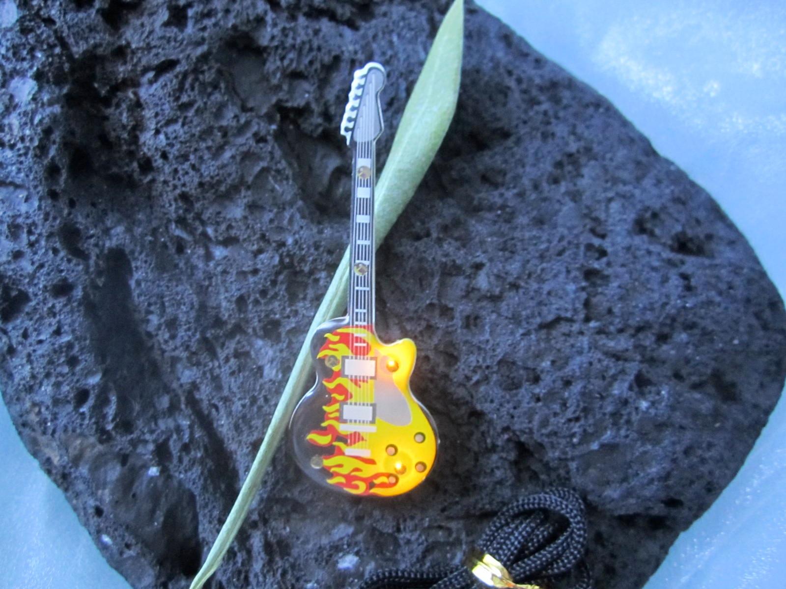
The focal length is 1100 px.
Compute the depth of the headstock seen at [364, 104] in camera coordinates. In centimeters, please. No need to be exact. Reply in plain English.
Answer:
Along the camera's viewing axis, the headstock seen at [364, 104] is 15cm out.
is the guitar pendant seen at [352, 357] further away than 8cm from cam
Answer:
yes
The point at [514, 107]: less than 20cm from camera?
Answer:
yes
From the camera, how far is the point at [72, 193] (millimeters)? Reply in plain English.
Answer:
The camera is separated from the point at [72, 193] by 150mm.
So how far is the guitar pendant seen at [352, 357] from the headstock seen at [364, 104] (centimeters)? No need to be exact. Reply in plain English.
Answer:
The direct distance between the guitar pendant seen at [352, 357] and the headstock seen at [364, 104] works out to 3cm.
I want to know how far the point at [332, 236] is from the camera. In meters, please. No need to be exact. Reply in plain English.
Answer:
From the viewpoint of this photo, the point at [332, 236] is 0.15m away.
